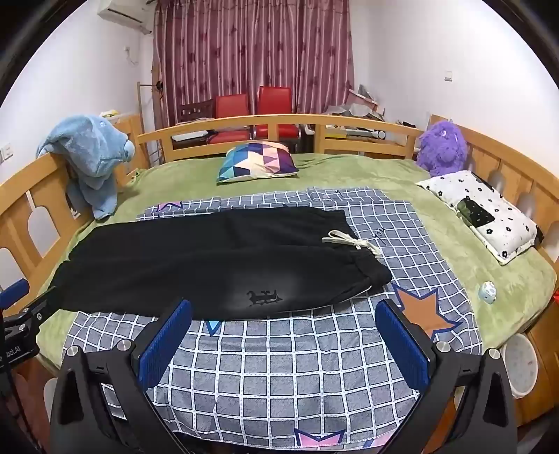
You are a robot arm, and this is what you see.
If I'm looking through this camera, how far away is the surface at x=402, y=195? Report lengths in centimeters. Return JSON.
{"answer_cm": 84.0}
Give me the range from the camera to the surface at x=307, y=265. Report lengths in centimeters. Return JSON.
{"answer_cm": 46.4}
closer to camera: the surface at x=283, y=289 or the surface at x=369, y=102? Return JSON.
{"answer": "surface at x=283, y=289"}
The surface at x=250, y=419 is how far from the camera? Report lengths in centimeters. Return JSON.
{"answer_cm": 23.7}
